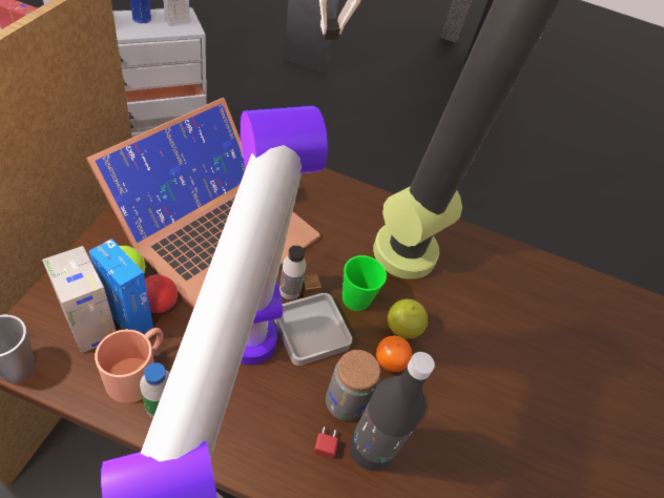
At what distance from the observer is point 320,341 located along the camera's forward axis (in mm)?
1023

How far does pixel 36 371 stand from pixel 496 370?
81.6cm

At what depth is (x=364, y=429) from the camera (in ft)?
2.694

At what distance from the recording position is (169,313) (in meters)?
1.015

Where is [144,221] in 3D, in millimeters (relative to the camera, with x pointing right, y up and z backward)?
(-370, 55, -1084)

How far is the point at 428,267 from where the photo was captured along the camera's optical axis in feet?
3.744

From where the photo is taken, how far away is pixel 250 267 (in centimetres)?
48.9

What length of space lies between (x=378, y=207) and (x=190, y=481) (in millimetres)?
942

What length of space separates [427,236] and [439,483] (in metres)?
0.439

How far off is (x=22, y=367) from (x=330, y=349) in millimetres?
500

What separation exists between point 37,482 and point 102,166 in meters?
1.133

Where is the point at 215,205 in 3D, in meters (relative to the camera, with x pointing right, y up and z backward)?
(-0.251, 0.094, -1.186)

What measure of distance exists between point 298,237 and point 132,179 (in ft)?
1.145

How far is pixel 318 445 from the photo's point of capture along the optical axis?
34.60 inches

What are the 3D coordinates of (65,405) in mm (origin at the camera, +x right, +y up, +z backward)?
(-427, -250, -881)

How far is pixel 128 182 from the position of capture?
105.2 centimetres

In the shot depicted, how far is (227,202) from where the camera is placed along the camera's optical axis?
1195 mm

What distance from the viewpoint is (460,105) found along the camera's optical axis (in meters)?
0.853
